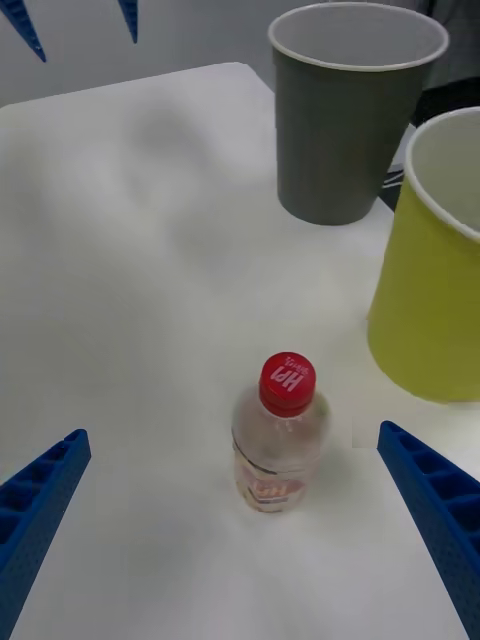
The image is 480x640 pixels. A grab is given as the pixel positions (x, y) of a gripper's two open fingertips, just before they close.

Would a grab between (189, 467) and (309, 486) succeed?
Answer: No

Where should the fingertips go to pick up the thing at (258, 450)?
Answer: [[223, 411], [343, 411]]

